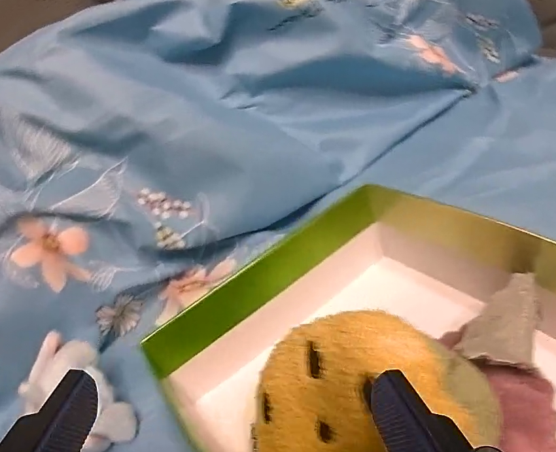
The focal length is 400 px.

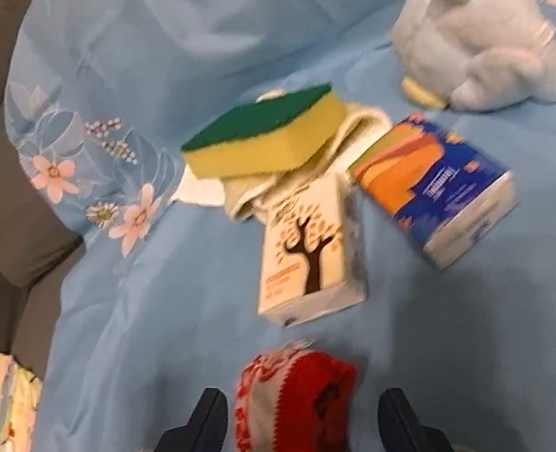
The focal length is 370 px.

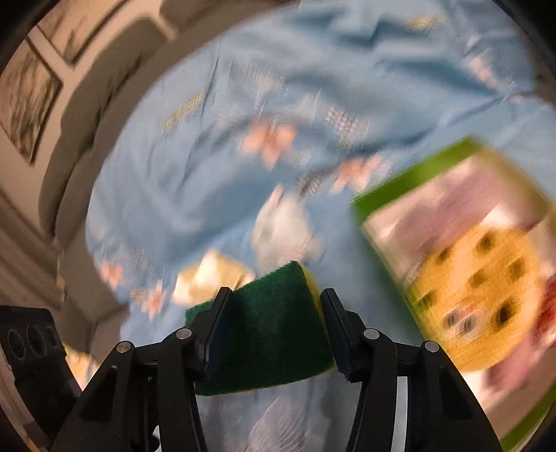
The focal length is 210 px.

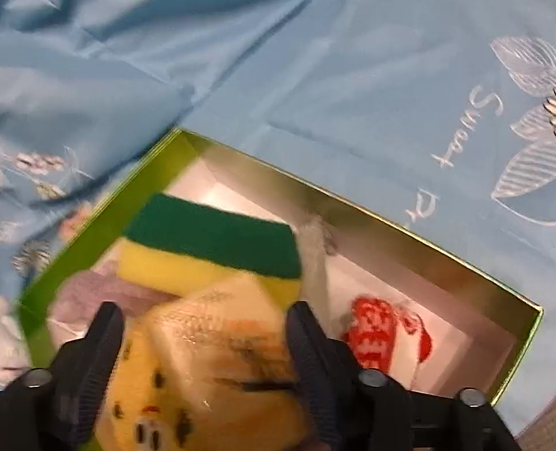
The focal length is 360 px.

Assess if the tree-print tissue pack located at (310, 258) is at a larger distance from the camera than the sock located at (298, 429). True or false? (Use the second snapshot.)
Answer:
true
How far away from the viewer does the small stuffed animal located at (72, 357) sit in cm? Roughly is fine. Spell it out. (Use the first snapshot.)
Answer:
twenty-seven centimetres
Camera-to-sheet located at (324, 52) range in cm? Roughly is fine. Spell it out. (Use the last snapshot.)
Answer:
thirty-six centimetres
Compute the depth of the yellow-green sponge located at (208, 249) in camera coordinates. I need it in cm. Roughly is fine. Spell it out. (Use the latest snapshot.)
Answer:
seventeen centimetres
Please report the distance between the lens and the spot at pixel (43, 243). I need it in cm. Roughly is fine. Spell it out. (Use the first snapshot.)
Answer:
thirty-six centimetres
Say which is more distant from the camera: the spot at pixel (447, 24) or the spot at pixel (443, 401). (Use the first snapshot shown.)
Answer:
the spot at pixel (447, 24)
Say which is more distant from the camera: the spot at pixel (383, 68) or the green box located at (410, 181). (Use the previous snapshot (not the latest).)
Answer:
the spot at pixel (383, 68)
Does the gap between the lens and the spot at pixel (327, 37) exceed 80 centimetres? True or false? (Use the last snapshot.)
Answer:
false
